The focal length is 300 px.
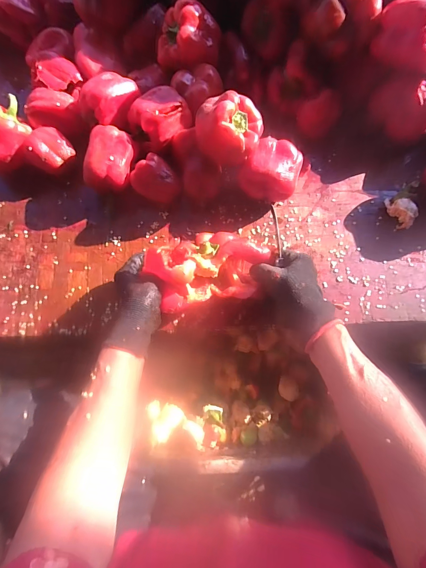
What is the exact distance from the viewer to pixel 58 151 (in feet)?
1.58

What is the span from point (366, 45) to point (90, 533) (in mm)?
667

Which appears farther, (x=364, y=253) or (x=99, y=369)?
(x=364, y=253)

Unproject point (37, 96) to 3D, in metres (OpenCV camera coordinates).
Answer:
(-0.280, -0.298, 0.485)

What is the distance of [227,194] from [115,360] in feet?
1.01

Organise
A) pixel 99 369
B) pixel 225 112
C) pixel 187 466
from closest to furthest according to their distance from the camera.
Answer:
pixel 99 369 < pixel 225 112 < pixel 187 466

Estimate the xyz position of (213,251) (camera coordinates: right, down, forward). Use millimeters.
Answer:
(1, -44, 411)

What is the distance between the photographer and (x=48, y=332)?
453mm

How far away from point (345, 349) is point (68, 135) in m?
0.54

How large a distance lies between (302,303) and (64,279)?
1.171ft

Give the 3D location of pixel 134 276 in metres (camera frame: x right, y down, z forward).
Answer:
(-0.103, -0.009, 0.399)

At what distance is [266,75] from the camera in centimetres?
50.2

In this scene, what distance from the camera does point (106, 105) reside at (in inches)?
18.18

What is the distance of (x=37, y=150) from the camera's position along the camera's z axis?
46.9cm

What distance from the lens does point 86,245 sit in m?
0.48

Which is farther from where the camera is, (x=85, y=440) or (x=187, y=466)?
(x=187, y=466)

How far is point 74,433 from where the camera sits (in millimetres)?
287

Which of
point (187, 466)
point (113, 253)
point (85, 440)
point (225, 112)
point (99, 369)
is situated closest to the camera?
point (85, 440)

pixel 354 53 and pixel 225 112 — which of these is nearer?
pixel 225 112

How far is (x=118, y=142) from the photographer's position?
0.45m

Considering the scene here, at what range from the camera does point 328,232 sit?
1.551 feet

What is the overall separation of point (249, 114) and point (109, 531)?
0.49m

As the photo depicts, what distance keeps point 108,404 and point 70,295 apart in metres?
0.21
